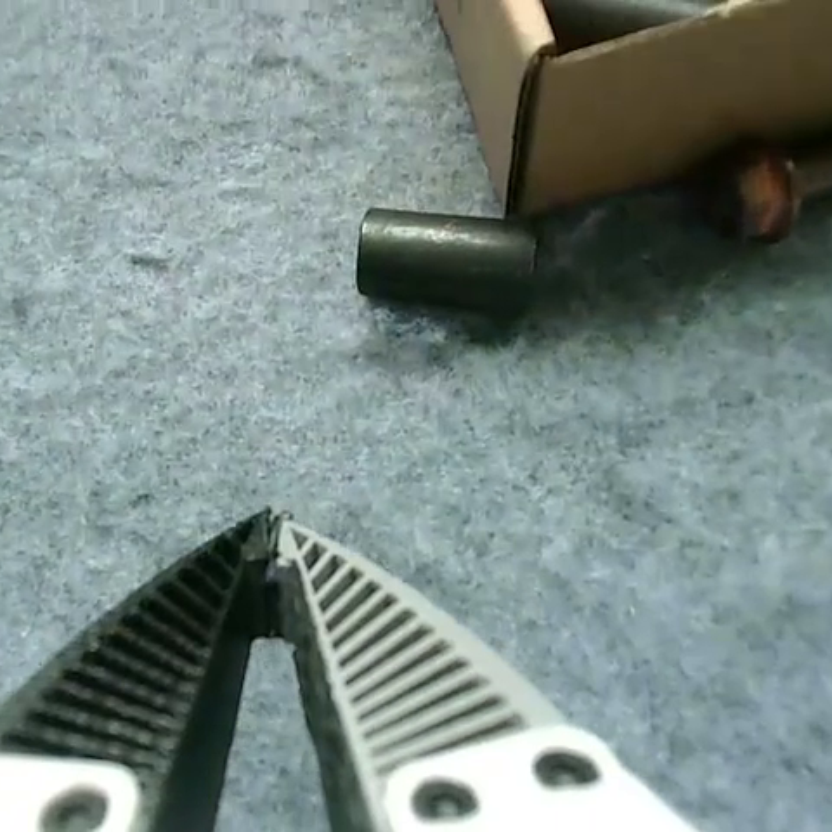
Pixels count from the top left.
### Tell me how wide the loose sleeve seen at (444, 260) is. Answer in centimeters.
About 1.7 cm.

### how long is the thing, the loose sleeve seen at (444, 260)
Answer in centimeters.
About 3.4 cm.

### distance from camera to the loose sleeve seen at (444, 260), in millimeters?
About 151 mm.

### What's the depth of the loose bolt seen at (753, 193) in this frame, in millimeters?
About 144 mm.

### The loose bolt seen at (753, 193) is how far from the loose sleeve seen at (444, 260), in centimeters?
About 5.7 cm.

